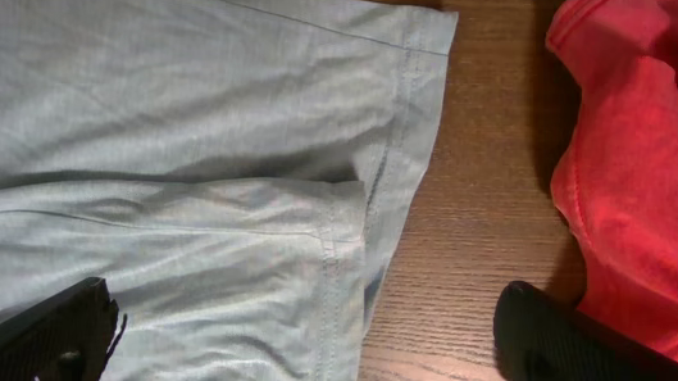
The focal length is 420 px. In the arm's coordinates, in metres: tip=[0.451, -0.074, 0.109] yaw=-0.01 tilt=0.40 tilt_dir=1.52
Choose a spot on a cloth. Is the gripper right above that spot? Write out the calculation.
Cloth: pixel (169, 113)
Spot straight below the gripper: (301, 214)
Offset right in the image ≈ -0.065 m
Offset up in the image ≈ 0.049 m
Image right, in the arm's axes = (cos(yaw), sin(yaw)) = (cos(-0.01), sin(-0.01)) = (1.000, -0.010)
Image up, in the arm's axes = (-sin(yaw), cos(yaw)) = (0.010, 1.000)
Move = offset right × image right + offset up × image up = -0.065 × (1.000, -0.010) + 0.049 × (0.010, 1.000) = (-0.065, 0.050) m
Goal = tip + move = (0.451, -0.074) + (-0.065, 0.050) = (0.386, -0.024) m
Length of the move = √((-0.065)² + 0.050²) = 0.082 m
Lined up (within 0.02 m)? 0.082 ≥ 0.02, so no
